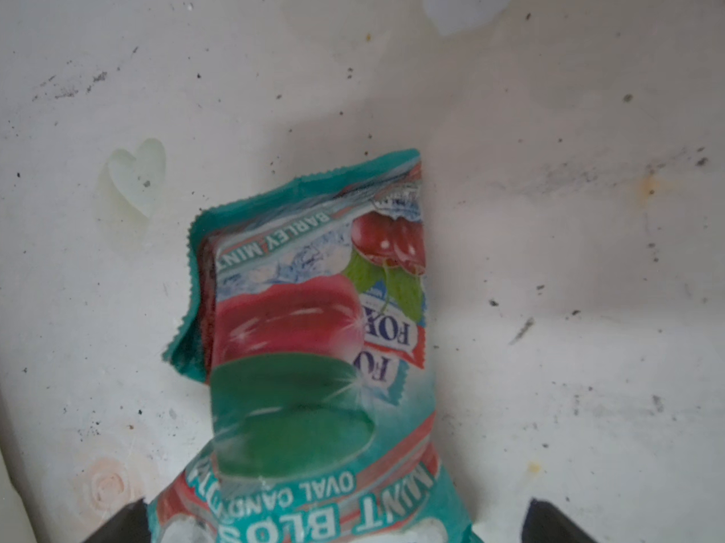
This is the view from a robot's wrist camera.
With point (430, 402) set to zero depth, point (10, 118) sits at 76 mm.
Of point (677, 226) and point (406, 536), the one nearer the lens is point (406, 536).
A string stretched from point (430, 402) to point (677, 226) would measure 100 mm.
